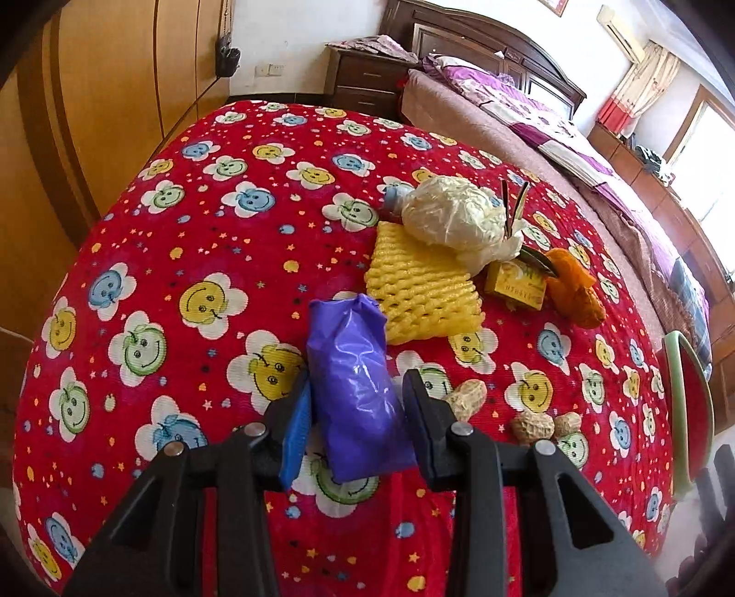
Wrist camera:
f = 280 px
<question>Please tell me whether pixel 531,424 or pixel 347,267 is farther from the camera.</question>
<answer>Seen from the camera, of pixel 531,424 and pixel 347,267 the further one is pixel 347,267.</answer>
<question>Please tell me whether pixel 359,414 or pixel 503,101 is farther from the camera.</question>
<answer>Seen from the camera, of pixel 359,414 and pixel 503,101 the further one is pixel 503,101.</answer>
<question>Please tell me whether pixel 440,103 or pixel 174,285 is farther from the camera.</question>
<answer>Seen from the camera, of pixel 440,103 and pixel 174,285 the further one is pixel 440,103.</answer>
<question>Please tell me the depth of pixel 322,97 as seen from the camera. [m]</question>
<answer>The camera sees pixel 322,97 at a depth of 1.494 m.</answer>
